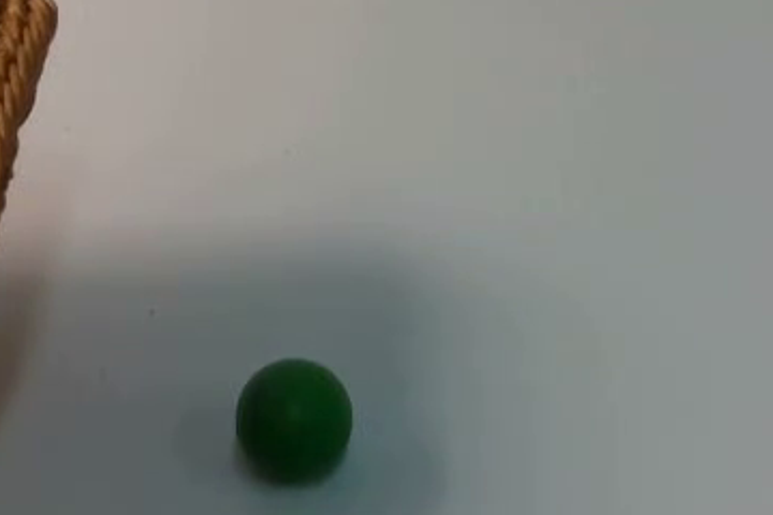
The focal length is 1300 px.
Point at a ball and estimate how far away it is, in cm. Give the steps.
Position in the image: (293, 421)
Endpoints: (294, 359), (294, 486)
Size in the image = 486 - 359 = 127 px
Physical size ≈ 4.7 cm
Distance from the camera = focal length · physical size / size in the image = 1300 · 4.7 / 127 = 48.1 cm
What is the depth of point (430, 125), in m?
0.65
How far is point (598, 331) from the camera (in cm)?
55.1
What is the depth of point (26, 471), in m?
0.50
